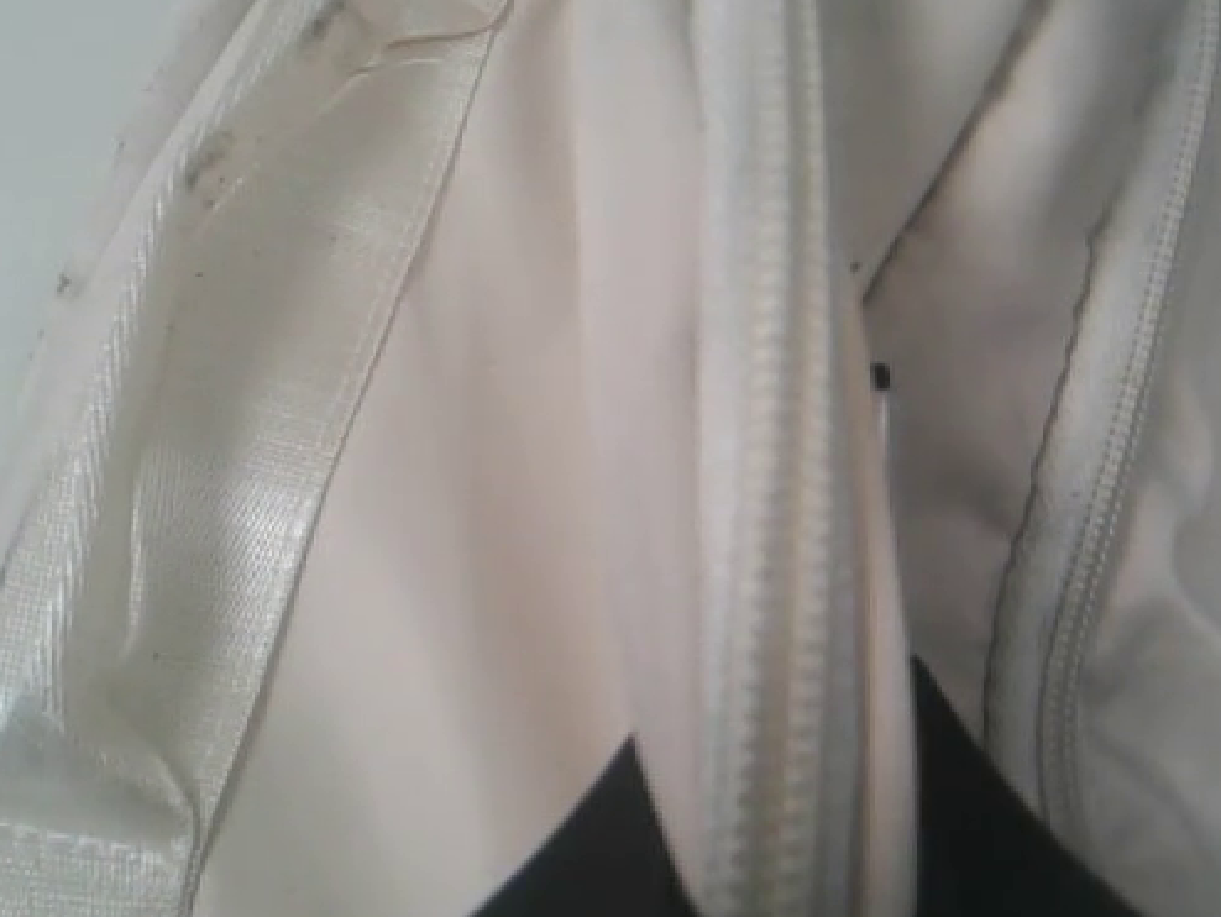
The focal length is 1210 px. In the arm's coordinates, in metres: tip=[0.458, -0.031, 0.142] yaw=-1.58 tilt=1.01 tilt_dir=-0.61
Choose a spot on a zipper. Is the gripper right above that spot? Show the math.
Zipper: pixel (787, 502)
Spot straight below the gripper: (401, 816)
Gap right in the image ~ -0.025 m (measured parallel to the ground, though from here the point appears right of the landing spot)
Gap up in the image ~ 0.012 m
Image right, in the arm's axes = (cos(yaw), sin(yaw)) = (cos(-1.58), sin(-1.58)) = (-0.009, -1.000)
Image up, in the arm's axes = (-sin(yaw), cos(yaw)) = (1.000, -0.009)
Move = gap right * image right + gap up * image up = -0.025 * (-0.009, -1.000) + 0.012 * (1.000, -0.009) = (0.012, 0.025) m
Goal = tip + move = (0.458, -0.031) + (0.012, 0.025) = (0.470, -0.006) m
Length of the move = sqrt(0.012**2 + 0.025**2) = 0.028 m
Lined up (within 0.02 m)? 0.028 >= 0.02, so no
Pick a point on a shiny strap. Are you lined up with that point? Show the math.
Shiny strap: pixel (213, 502)
Spot straight below the gripper: (401, 816)
Gap right in the image ~ -0.028 m
Gap up in the image ~ 0.046 m
Image right, in the arm's axes = (cos(yaw), sin(yaw)) = (cos(-1.58), sin(-1.58)) = (-0.009, -1.000)
Image up, in the arm's axes = (-sin(yaw), cos(yaw)) = (1.000, -0.009)
Move = gap right * image right + gap up * image up = -0.028 * (-0.009, -1.000) + 0.046 * (1.000, -0.009) = (0.046, 0.028) m
Goal = tip + move = (0.458, -0.031) + (0.046, 0.028) = (0.504, -0.003) m
Length of the move = sqrt(0.046**2 + 0.028**2) = 0.054 m
Lined up (within 0.02 m)? 0.054 >= 0.02, so no
